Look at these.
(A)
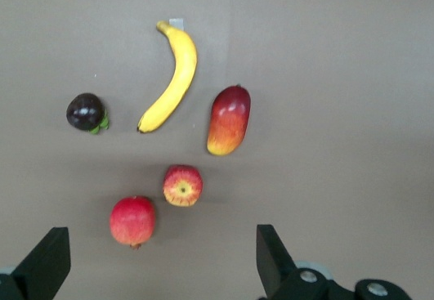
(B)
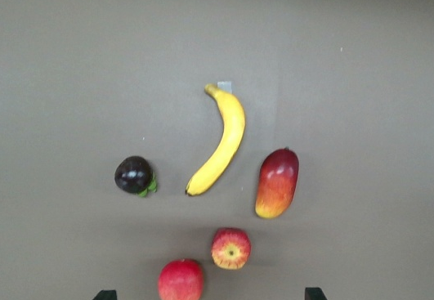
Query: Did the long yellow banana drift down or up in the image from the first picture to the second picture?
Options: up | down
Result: down
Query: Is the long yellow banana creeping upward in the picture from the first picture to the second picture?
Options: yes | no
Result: no
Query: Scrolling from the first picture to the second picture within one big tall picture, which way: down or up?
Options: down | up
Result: up
